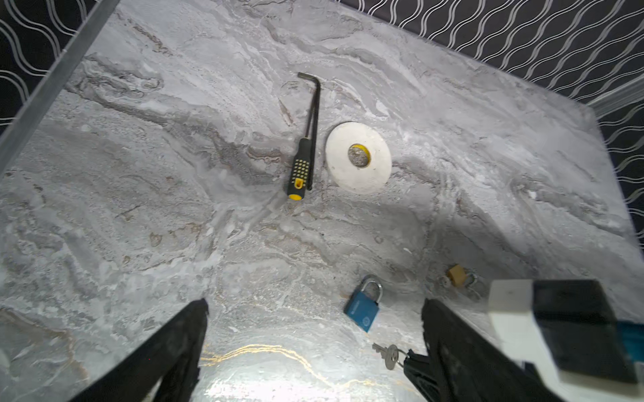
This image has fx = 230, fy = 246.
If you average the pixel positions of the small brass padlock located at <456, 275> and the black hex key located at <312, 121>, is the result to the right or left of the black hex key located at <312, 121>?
Right
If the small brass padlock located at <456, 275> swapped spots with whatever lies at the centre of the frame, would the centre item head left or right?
Right
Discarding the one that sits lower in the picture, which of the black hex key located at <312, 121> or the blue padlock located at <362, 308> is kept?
The black hex key
